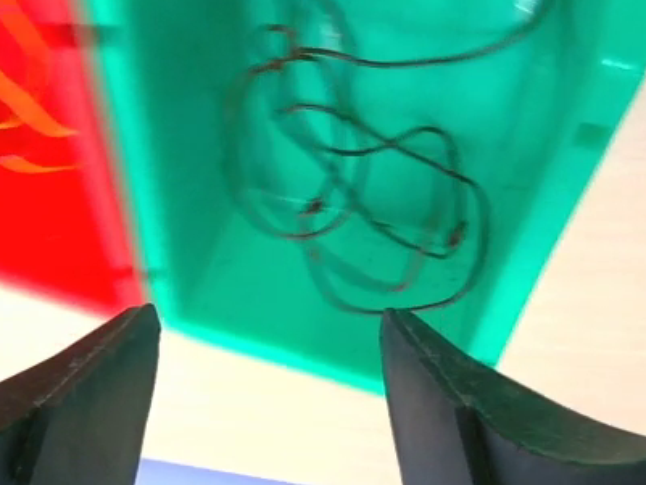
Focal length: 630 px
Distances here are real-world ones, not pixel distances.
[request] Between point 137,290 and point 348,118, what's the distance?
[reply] about 9.9 cm
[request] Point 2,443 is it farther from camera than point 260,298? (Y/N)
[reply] N
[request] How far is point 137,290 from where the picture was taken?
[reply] about 21.7 cm
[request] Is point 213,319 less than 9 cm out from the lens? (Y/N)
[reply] N
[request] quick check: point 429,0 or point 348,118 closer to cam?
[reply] point 429,0
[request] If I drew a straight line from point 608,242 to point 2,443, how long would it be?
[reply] about 23.9 cm
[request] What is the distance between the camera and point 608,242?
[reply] about 25.5 cm
